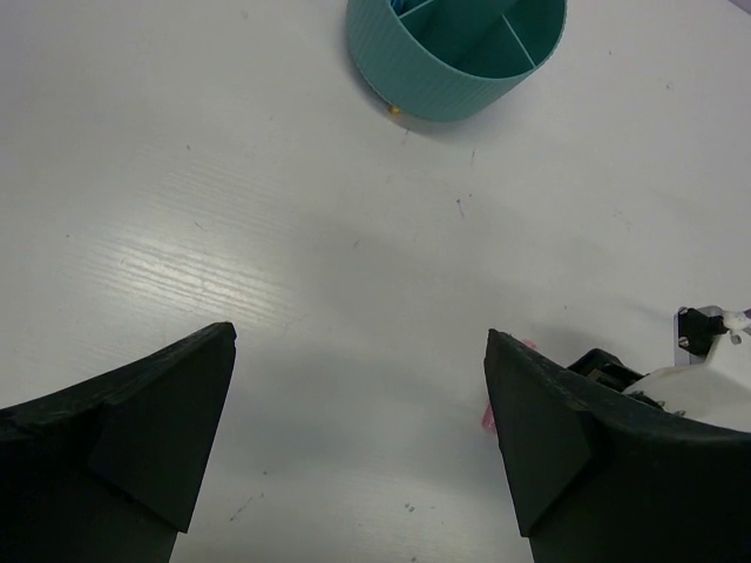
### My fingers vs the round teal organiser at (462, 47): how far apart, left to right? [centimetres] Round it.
right by 7 centimetres

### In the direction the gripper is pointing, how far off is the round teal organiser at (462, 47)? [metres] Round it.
around 0.27 metres

